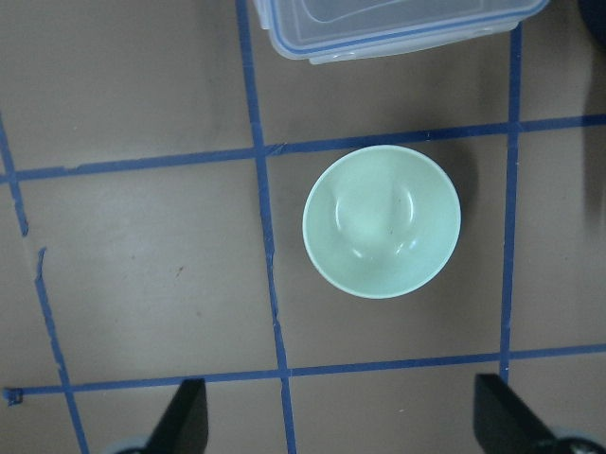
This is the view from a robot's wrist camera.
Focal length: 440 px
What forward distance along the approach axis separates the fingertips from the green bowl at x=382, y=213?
274 millimeters more.

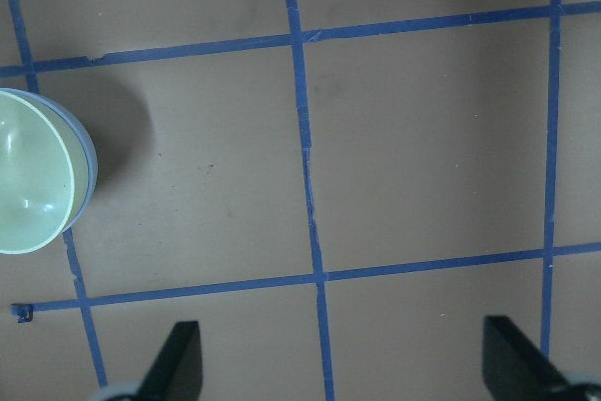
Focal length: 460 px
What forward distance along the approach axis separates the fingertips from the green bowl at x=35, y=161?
274 millimeters more.

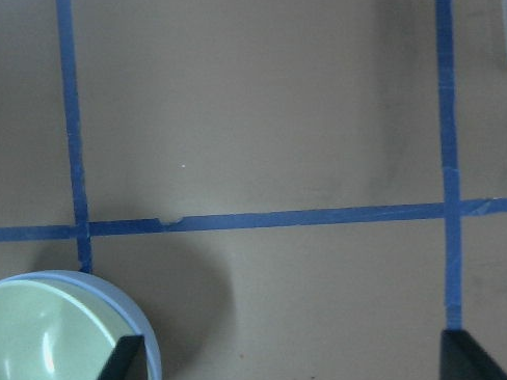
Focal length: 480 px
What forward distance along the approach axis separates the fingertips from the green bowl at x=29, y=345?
157 millimeters more.

